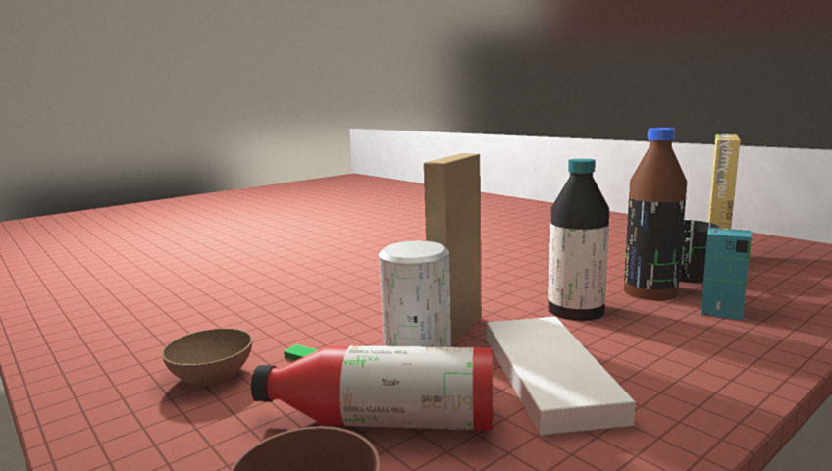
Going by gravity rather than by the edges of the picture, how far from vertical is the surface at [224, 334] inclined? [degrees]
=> 15
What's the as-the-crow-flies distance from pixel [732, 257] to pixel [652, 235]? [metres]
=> 0.092
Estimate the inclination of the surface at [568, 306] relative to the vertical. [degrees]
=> 1
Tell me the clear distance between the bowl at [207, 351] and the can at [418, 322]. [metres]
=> 0.129
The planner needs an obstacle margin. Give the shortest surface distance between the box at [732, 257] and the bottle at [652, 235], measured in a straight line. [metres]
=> 0.035
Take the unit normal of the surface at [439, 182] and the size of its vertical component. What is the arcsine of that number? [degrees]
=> 0
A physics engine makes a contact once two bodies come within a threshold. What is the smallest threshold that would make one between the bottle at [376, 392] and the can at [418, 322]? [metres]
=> 0.030
